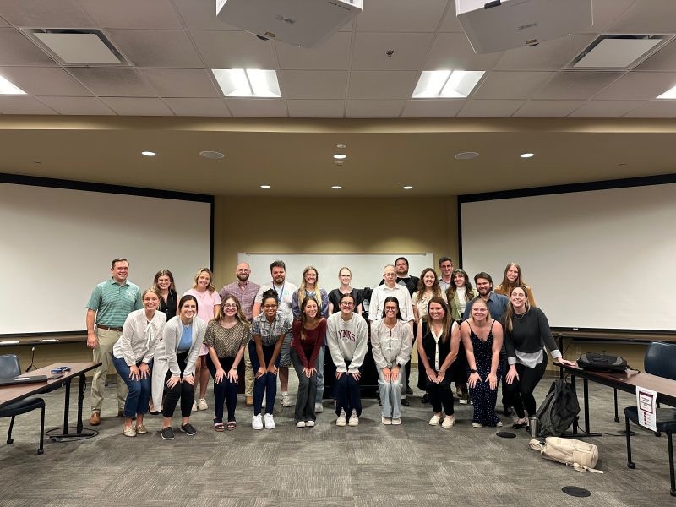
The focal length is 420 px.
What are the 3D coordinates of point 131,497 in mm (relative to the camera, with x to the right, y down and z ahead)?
(-1284, 1515, 2631)

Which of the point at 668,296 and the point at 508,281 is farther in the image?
the point at 668,296

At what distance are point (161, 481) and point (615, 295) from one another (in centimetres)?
638

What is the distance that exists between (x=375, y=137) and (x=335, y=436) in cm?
294

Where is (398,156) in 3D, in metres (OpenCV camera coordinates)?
(0.73, -1.16, 5.10)

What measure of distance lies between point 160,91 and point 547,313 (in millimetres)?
6175

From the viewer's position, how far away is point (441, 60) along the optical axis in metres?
3.32

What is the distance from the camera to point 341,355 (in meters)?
4.12

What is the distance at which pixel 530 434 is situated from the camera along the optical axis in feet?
12.2

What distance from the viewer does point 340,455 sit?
10.8 ft

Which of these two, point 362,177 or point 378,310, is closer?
point 378,310

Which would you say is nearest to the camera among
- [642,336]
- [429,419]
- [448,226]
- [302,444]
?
[302,444]

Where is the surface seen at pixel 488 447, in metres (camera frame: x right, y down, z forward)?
(1.23, 1.59, 3.46)

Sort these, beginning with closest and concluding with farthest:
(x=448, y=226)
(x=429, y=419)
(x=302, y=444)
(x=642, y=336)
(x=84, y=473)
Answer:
(x=84, y=473), (x=302, y=444), (x=429, y=419), (x=642, y=336), (x=448, y=226)

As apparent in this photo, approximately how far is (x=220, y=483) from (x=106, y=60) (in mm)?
3231

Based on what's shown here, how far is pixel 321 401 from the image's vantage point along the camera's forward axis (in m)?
4.60

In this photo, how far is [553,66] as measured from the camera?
133 inches

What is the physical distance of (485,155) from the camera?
16.8 feet

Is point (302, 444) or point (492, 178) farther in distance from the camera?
point (492, 178)

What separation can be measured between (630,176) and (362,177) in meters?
3.88

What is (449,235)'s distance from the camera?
7.51 m

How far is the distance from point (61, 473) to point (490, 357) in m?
3.55

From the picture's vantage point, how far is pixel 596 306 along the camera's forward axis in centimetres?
639
